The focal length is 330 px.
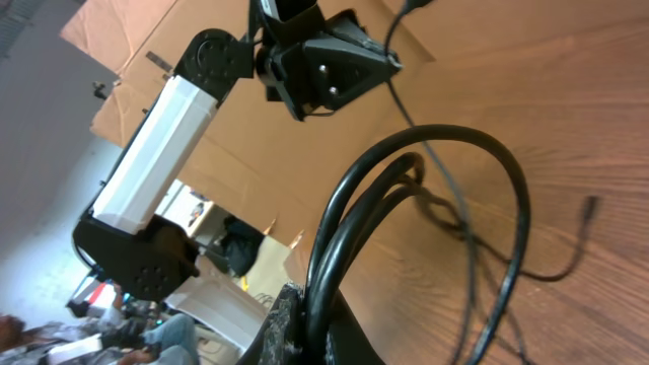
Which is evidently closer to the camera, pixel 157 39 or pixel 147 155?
pixel 147 155

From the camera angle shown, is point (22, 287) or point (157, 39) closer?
point (157, 39)

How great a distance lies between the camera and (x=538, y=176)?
1.667 ft

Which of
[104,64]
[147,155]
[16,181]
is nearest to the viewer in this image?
[147,155]

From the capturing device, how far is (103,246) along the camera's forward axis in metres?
0.345

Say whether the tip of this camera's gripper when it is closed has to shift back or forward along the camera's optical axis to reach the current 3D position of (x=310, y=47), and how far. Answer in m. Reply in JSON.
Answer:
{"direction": "forward", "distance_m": 0.174}

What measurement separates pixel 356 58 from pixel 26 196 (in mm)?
4127

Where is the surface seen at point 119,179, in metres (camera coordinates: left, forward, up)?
(0.214, 0.345, 0.001)

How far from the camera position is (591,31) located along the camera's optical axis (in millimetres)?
589

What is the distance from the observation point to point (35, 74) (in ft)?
10.017

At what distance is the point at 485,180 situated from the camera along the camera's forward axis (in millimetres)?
587

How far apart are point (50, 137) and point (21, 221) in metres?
0.877

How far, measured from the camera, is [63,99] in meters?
3.141

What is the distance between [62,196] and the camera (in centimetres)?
325.6

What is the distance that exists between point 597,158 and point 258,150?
2.598 ft

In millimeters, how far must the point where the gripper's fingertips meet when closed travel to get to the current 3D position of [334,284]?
21

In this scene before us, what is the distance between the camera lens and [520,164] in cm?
54.7

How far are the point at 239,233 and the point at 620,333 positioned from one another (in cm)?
339.3

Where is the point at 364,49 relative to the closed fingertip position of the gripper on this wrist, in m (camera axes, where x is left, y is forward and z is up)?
(-0.033, 0.155, 0.135)

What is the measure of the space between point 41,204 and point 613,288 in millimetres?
4212

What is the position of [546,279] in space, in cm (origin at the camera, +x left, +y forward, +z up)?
(-28.6, 41.5, -12.6)

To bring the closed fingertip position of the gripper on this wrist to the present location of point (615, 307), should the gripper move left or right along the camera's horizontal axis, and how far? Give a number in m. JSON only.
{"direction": "right", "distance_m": 0.312}

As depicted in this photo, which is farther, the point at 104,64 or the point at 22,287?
the point at 22,287

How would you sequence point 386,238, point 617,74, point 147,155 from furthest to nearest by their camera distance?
point 386,238 → point 617,74 → point 147,155

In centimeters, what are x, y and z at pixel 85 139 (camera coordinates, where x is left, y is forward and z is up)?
(234.1, 323.9, 41.0)

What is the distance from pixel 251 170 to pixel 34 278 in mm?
3662

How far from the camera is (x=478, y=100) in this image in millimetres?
738
